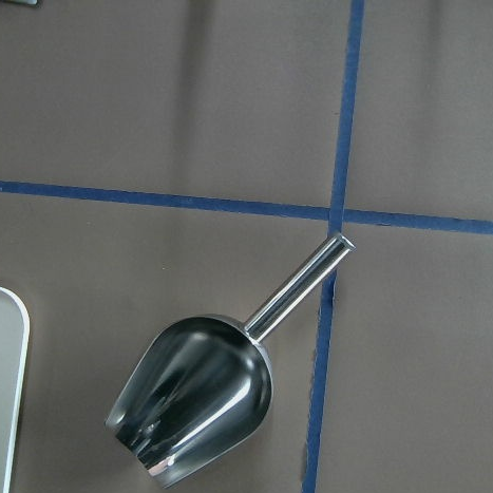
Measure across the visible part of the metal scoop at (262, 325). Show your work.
Actual size ≈ 22.9 cm
Opposite edges: (134, 454), (348, 241)
Size in the image = √((348 - 134)² + (454 - 241)²) = 302 px
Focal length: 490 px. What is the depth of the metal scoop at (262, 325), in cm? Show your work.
Distance from the camera = focal length × actual size / size in the image = 490 × 22.9 / 302 = 37.2 cm
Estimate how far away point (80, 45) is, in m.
0.426
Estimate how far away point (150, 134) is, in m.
0.411
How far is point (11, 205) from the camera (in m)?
0.428
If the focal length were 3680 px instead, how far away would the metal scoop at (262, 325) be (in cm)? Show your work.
Distance from the camera = focal length × actual size / size in the image = 3680 × 22.9 / 302 = 279.0 cm
